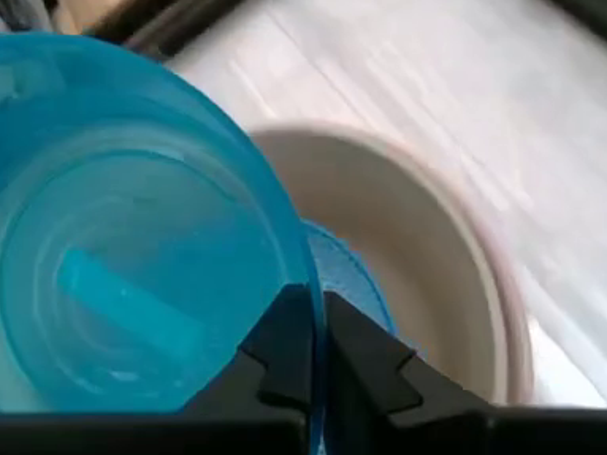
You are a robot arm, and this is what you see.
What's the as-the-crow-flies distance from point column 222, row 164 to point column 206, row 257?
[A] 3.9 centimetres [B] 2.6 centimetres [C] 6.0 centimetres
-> B
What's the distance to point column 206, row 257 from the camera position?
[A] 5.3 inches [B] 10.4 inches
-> A
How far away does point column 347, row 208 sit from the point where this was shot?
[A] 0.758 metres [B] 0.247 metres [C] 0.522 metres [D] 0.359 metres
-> B
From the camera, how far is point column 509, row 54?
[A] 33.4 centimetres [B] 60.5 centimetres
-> A
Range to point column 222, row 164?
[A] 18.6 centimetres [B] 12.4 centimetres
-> B
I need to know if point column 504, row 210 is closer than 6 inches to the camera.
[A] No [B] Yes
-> A
